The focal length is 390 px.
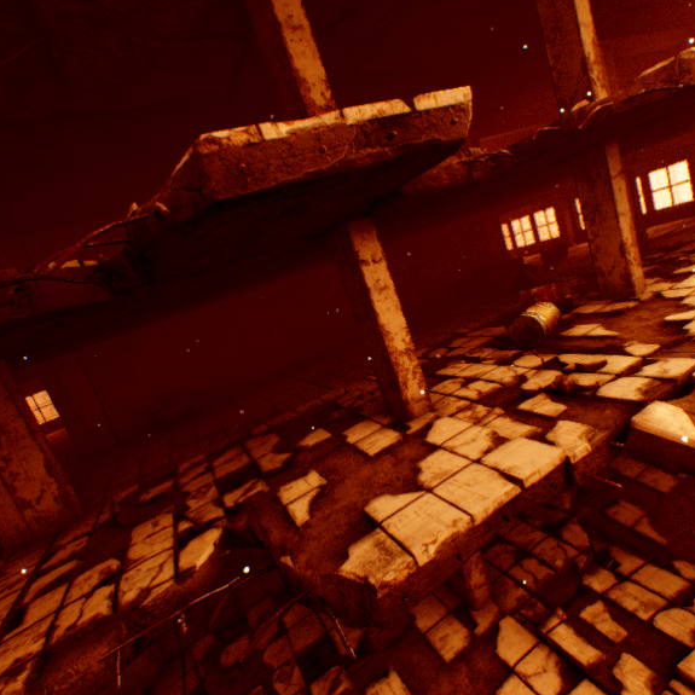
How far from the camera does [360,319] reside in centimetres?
520

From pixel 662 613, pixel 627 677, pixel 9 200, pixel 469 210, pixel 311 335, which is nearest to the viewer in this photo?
pixel 627 677

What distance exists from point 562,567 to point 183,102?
31.7ft

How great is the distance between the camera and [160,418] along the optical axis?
9783mm

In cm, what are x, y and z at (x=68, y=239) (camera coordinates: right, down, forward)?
(-715, -274, 990)

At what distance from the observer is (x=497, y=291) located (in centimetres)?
1276

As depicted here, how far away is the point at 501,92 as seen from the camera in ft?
38.7

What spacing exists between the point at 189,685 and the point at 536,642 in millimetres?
5301

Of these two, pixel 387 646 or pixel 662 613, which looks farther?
pixel 387 646

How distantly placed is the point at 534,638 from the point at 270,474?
4.03 metres

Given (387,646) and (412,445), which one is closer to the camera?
(412,445)

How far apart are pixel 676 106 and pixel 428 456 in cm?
572

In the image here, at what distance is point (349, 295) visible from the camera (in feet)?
17.1

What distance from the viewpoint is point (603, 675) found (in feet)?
14.1

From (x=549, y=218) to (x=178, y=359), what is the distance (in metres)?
63.5

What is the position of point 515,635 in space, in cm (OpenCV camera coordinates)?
(222, 382, 505)

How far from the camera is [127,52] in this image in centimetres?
502

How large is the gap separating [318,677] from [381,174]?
21.4ft

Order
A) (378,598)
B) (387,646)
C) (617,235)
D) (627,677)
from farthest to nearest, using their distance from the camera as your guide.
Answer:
1. (617,235)
2. (387,646)
3. (627,677)
4. (378,598)

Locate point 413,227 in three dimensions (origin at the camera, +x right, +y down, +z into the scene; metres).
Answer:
(1.61, -2.90, 9.49)

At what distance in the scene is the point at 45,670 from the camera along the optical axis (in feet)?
10.0

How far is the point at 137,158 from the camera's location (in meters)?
7.76
